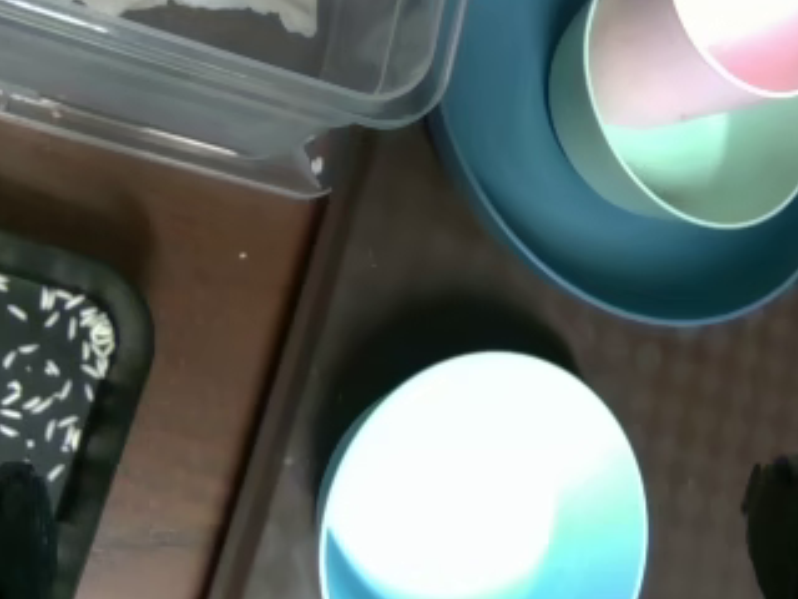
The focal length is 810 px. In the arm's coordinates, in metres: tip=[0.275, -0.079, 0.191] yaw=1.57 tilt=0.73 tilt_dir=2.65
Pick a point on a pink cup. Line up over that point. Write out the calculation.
Pink cup: at (719, 18)
Going straight down, the gripper lands at: (161, 402)
Gap right in the picture ≈ 0.188 m
Gap up in the picture ≈ 0.144 m
Picture right, in the arm's axes = (cos(yaw), sin(yaw)) = (cos(1.57), sin(1.57)) = (0.001, 1.000)
Picture up, in the arm's axes = (-sin(yaw), cos(yaw)) = (-1.000, 0.001)
Move = gap right · picture right + gap up · picture up = 0.188 · (0.001, 1.000) + 0.144 · (-1.000, 0.001) = (-0.144, 0.188) m
Target = tip + move = (0.275, -0.079) + (-0.144, 0.188) = (0.131, 0.109) m
Length of the move = √((-0.144)² + 0.188²) = 0.237 m
Lined up to begin with (within 0.02 m)? 0.237 ≥ 0.02, so no
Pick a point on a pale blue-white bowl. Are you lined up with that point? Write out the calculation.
Pale blue-white bowl: at (485, 515)
Going straight down, the gripper lands at: (161, 402)
Gap right in the picture ≈ 0.121 m
Gap up in the picture ≈ -0.043 m
Picture right, in the arm's axes = (cos(yaw), sin(yaw)) = (cos(1.57), sin(1.57)) = (0.001, 1.000)
Picture up, in the arm's axes = (-sin(yaw), cos(yaw)) = (-1.000, 0.001)
Move = gap right · picture right + gap up · picture up = 0.121 · (0.001, 1.000) + (-0.043) · (-1.000, 0.001) = (0.043, 0.121) m
Target = tip + move = (0.275, -0.079) + (0.043, 0.121) = (0.318, 0.042) m
Length of the move = √(0.043² + 0.121²) = 0.128 m
Lined up (within 0.02 m)? 0.128 ≥ 0.02, so no
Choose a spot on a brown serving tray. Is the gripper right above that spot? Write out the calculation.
Brown serving tray: at (756, 388)
Going straight down, the gripper lands at: (161, 402)
Gap right in the picture ≈ 0.265 m
Gap up in the picture ≈ 0.003 m
Picture right, in the arm's axes = (cos(yaw), sin(yaw)) = (cos(1.57), sin(1.57)) = (0.001, 1.000)
Picture up, in the arm's axes = (-sin(yaw), cos(yaw)) = (-1.000, 0.001)
Move = gap right · picture right + gap up · picture up = 0.265 · (0.001, 1.000) + 0.003 · (-1.000, 0.001) = (-0.003, 0.265) m
Target = tip + move = (0.275, -0.079) + (-0.003, 0.265) = (0.272, 0.186) m
Length of the move = √((-0.003)² + 0.265²) = 0.265 m
Lined up (within 0.02 m)? 0.265 ≥ 0.02, so no
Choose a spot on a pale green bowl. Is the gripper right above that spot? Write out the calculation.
Pale green bowl: at (714, 173)
Going straight down, the gripper lands at: (161, 402)
Gap right in the picture ≈ 0.220 m
Gap up in the picture ≈ 0.095 m
Picture right, in the arm's axes = (cos(yaw), sin(yaw)) = (cos(1.57), sin(1.57)) = (0.001, 1.000)
Picture up, in the arm's axes = (-sin(yaw), cos(yaw)) = (-1.000, 0.001)
Move = gap right · picture right + gap up · picture up = 0.220 · (0.001, 1.000) + 0.095 · (-1.000, 0.001) = (-0.095, 0.220) m
Target = tip + move = (0.275, -0.079) + (-0.095, 0.220) = (0.180, 0.141) m
Length of the move = √((-0.095)² + 0.220²) = 0.240 m
Lined up (within 0.02 m)? 0.240 ≥ 0.02, so no
